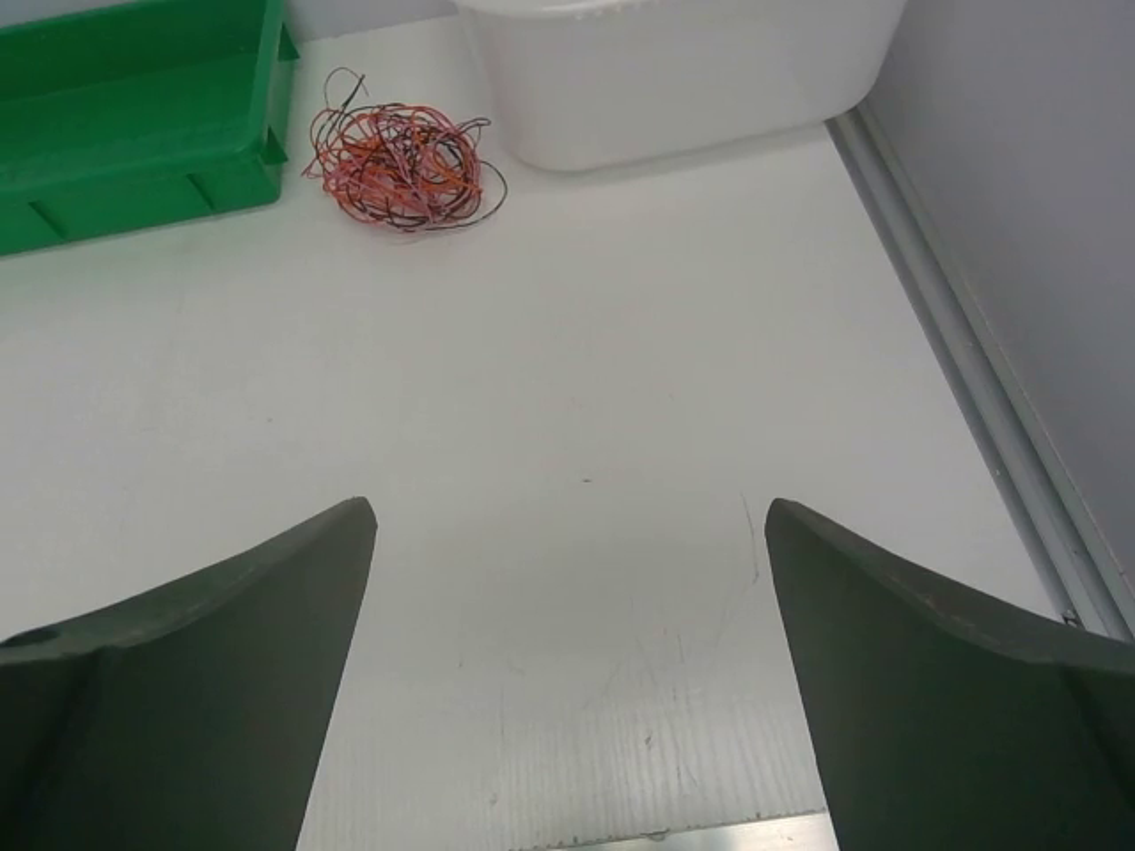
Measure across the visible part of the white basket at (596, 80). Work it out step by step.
True size ≈ 27.8 cm
Edges: (490, 85), (871, 85)
Size in pixels = 871 − 490 = 381 px
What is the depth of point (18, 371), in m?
0.50
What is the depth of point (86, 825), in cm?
6.7
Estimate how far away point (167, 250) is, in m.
0.55
